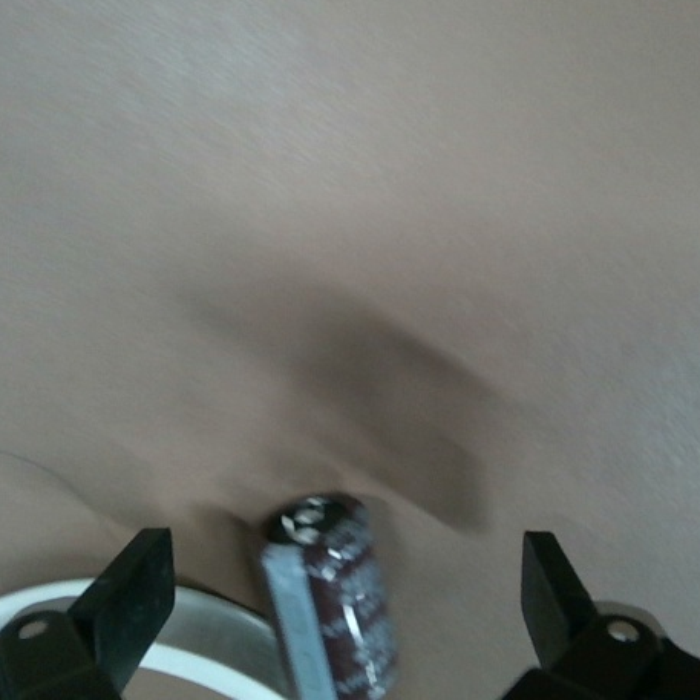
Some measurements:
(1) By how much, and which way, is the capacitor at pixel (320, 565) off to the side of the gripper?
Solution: 0.5 centimeters to the left.
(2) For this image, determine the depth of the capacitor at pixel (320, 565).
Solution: 13.8 centimeters.
